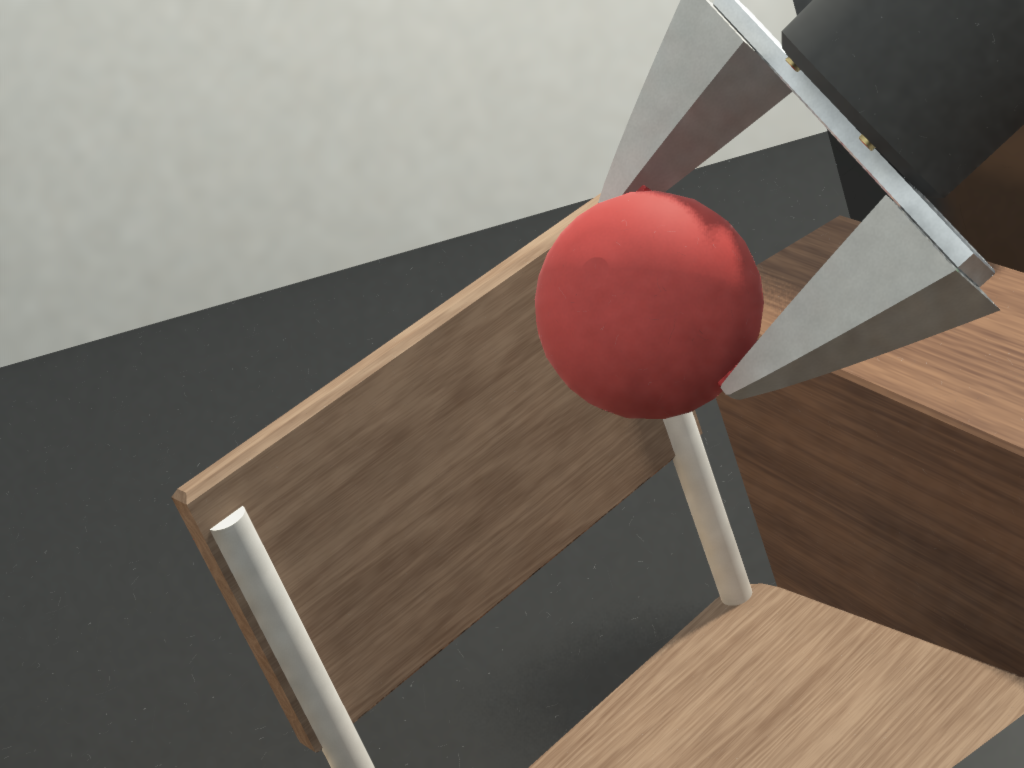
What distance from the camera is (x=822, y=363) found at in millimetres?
439

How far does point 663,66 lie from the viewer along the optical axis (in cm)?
47.6

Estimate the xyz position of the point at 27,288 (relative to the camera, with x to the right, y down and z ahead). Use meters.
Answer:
(-1.070, -0.211, 3.701)

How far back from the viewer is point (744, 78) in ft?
1.54

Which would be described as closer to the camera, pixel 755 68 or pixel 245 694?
pixel 755 68

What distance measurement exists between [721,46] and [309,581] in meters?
0.77

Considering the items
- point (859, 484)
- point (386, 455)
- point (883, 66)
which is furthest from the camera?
point (859, 484)

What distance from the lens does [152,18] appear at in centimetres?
336.7

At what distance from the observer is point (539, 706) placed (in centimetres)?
215.6

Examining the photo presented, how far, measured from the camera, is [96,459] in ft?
10.59

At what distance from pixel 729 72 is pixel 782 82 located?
0.88 inches

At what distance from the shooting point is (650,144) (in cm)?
47.5

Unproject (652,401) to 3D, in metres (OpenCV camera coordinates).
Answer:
(0.038, 0.005, 0.450)

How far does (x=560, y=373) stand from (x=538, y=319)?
1.6 centimetres

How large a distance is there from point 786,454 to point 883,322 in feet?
3.83

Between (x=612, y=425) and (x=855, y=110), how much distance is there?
913 mm

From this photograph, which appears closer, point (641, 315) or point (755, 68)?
point (641, 315)

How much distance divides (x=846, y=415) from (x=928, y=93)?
1.04 meters

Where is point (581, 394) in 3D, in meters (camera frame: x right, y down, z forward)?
(0.019, 0.003, 0.461)

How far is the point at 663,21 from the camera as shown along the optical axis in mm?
3302

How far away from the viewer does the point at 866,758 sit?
1244 mm

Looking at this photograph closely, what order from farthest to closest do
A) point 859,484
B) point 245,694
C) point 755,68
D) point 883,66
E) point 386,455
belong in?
point 245,694 > point 859,484 > point 386,455 > point 755,68 > point 883,66
